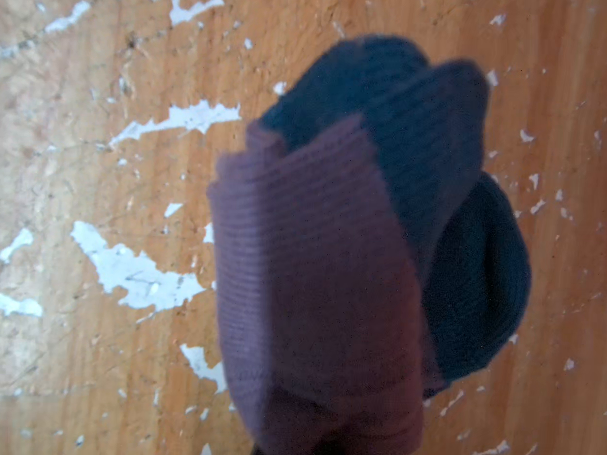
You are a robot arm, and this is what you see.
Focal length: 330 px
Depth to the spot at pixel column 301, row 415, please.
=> Around 7.0 centimetres.
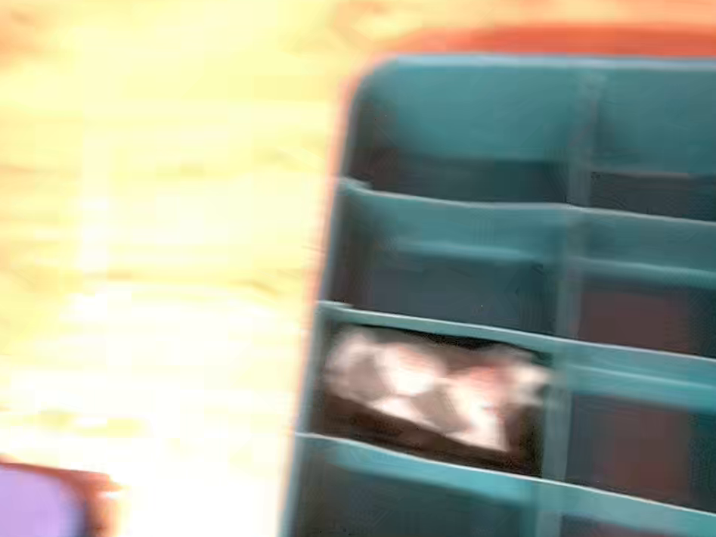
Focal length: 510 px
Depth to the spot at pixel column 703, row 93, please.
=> Around 26.4 centimetres.
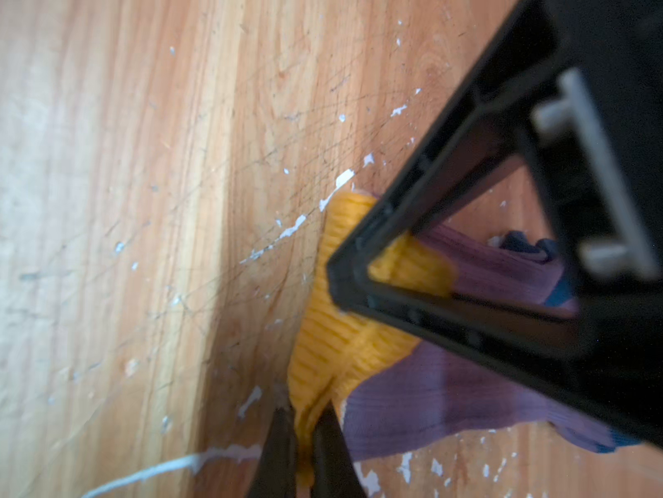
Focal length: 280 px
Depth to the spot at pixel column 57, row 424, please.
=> Around 6.6 centimetres.
